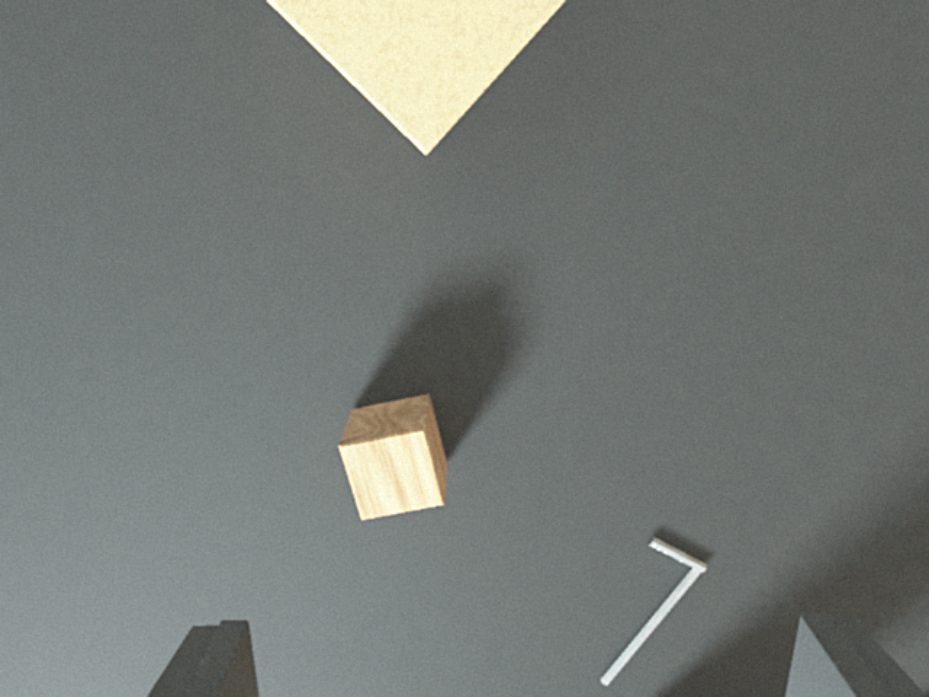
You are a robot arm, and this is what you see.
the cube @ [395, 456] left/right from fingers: 1.2 in left.
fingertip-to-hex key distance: 6.6 in.
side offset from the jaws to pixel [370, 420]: 1.6 in left.
